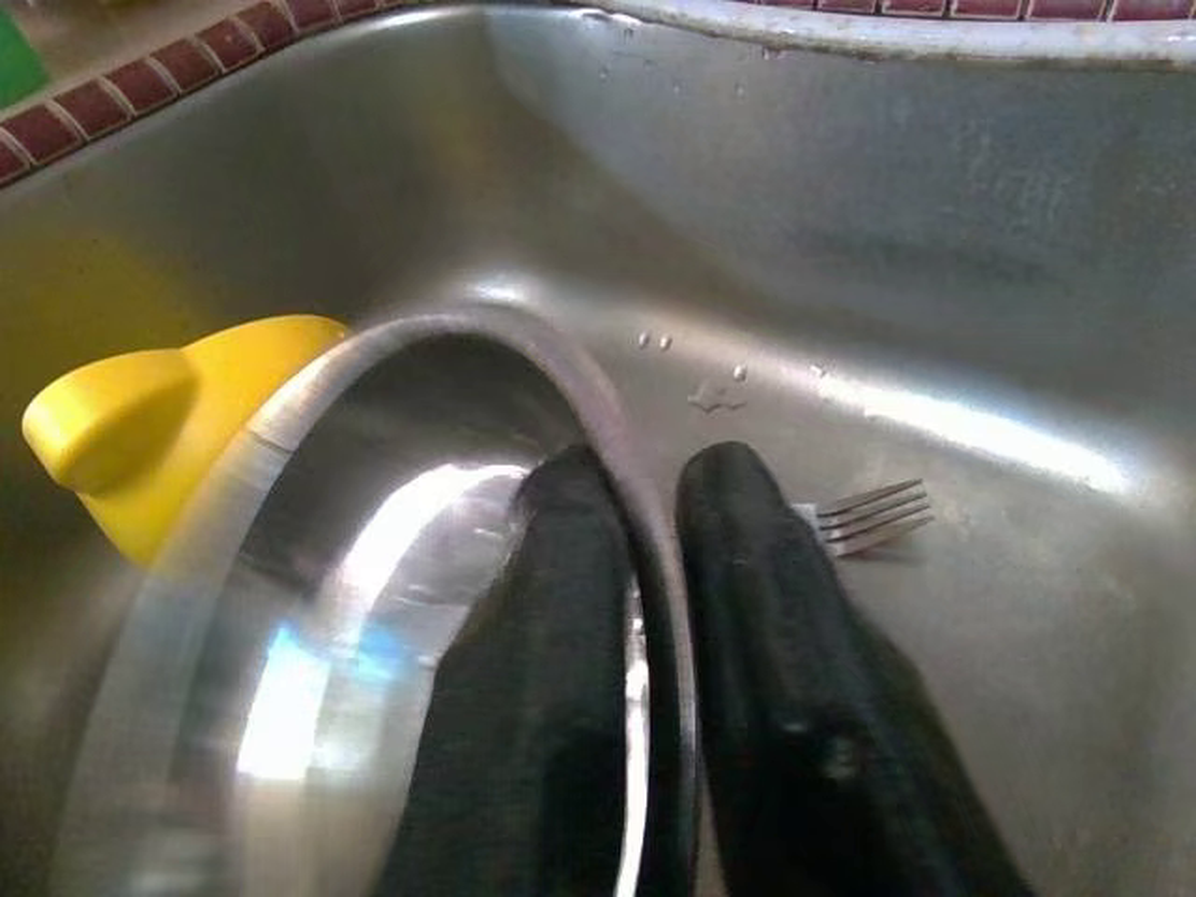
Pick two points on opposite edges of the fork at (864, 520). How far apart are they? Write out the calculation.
Physical size ≈ 2.1 cm
Edges: (859, 494), (871, 549)
Apparent size = √((871 - 859)² + (549 - 494)²) = 56 px
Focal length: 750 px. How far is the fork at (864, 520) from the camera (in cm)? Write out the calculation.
Distance from the camera = focal length × physical size / apparent size = 750 × 2.1 / 56 = 28.1 cm
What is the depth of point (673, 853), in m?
0.067
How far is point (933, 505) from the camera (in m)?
0.262
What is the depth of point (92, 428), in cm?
19.6
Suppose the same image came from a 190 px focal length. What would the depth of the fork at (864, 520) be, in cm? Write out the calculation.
Distance from the camera = focal length × physical size / apparent size = 190 × 2.1 / 56 = 7.1 cm
